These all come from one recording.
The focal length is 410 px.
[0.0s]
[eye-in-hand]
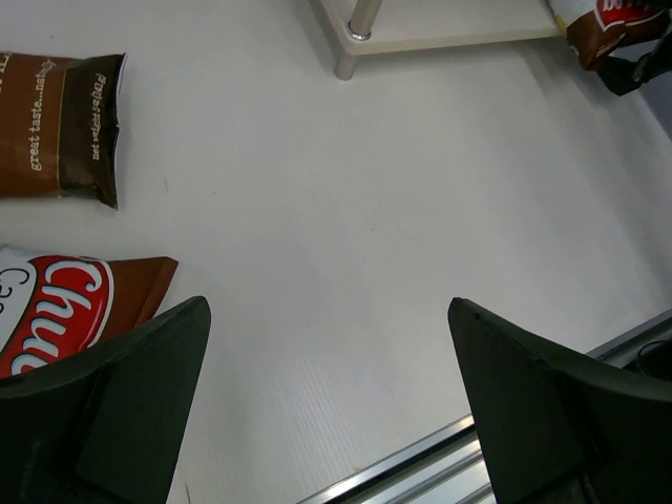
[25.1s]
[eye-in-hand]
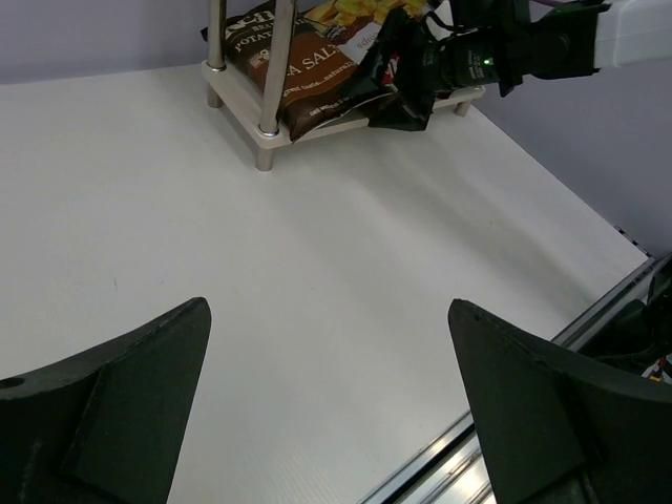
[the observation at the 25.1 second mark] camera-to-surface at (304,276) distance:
507 mm
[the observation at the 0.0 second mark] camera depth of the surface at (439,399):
404 mm
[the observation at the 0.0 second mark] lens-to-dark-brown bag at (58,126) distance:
339 mm
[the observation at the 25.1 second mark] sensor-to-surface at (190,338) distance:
127 mm
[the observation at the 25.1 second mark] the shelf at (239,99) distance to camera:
582 mm
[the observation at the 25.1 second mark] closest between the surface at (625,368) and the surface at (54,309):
The surface at (54,309)
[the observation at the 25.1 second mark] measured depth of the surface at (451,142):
770 mm
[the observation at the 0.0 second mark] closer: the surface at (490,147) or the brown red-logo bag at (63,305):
The brown red-logo bag at (63,305)
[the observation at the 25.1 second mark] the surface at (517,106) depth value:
877 mm
